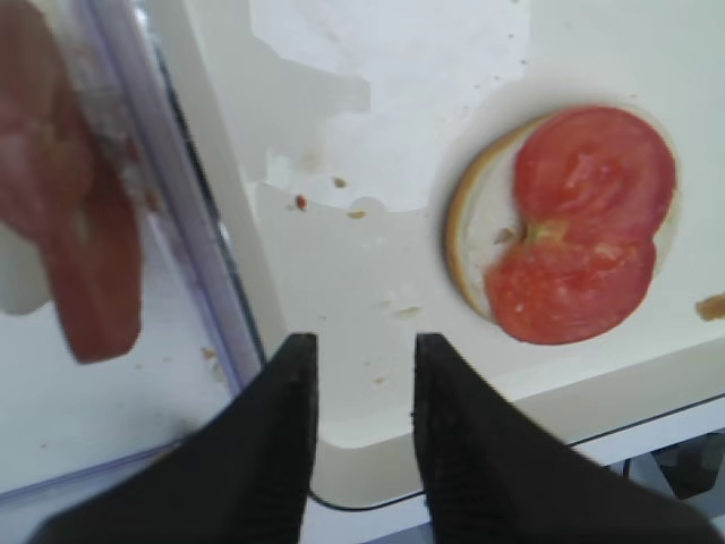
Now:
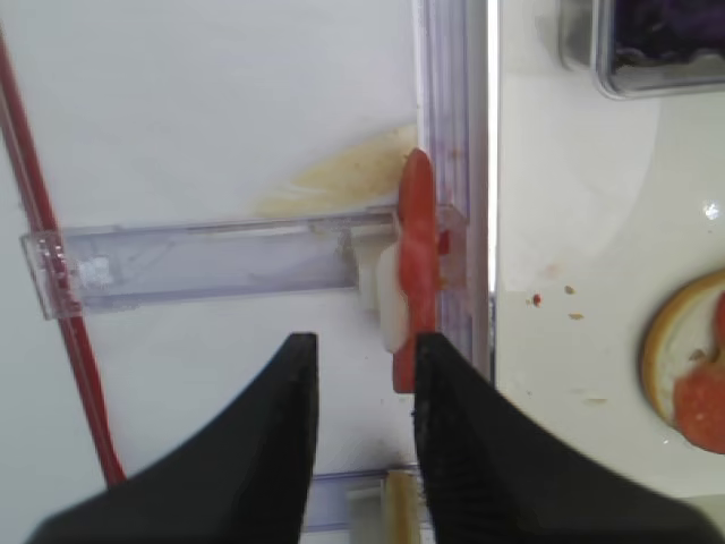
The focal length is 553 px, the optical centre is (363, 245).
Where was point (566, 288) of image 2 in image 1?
[335, 181]
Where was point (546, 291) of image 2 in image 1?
[310, 190]
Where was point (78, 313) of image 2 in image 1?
out of view
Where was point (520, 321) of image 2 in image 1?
[288, 233]
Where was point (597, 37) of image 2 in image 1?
out of view
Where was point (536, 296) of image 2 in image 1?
[298, 198]
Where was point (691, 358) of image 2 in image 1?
[498, 241]
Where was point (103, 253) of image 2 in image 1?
out of view
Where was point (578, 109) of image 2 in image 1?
out of view
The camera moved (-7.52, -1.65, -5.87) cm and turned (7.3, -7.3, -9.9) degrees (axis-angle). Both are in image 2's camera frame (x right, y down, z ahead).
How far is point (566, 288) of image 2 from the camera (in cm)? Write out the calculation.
In image 1: (335, 181)
Lens distortion: small
Corrected for the turn = (335, 181) rotated by (-7.3, 7.3, 9.9) degrees = (411, 254)
Shift in x = 411 − 566 = -155 px
Pixels from centre = 411 − 363 = 48 px
Depth = (focal length × move right − pixels from centre × move ahead) / shift = (553 × (-7.52) − 48 × (-5.87)) / (-155) = (-4158.56 − (-281.76)) / (-155) = -3876.8 / (-155) = 25.0 cm
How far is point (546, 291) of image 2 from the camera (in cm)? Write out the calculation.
In image 1: (310, 190)
Lens distortion: small
Corrected for the turn = (310, 190) rotated by (-7.3, 7.3, 9.9) degrees = (385, 258)
Shift in x = 385 − 546 = -161 px
Pixels from centre = 385 − 363 = 22 px
Depth = (focal length × move right − pixels from centre × move ahead) / shift = (553 × (-7.52) − 22 × (-5.87)) / (-161) = (-4158.56 − (-129.14)) / (-161) = -4029.42 / (-161) = 25.0 cm
